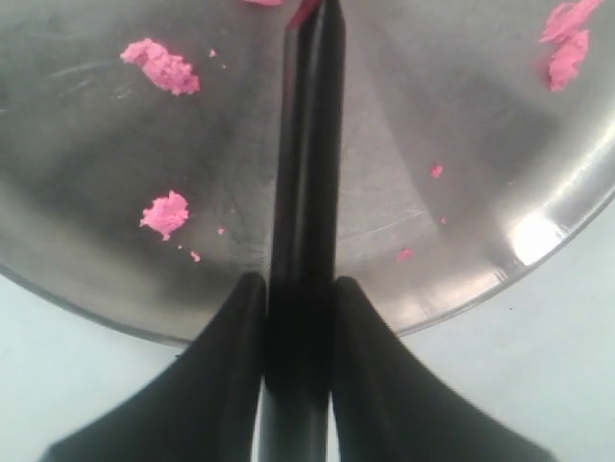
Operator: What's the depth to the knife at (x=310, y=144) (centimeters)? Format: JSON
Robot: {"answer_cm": 11.2}
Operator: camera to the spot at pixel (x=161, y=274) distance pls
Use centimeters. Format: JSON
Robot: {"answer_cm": 15.7}
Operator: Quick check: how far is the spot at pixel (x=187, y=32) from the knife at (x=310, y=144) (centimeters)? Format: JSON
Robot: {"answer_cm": 5.9}
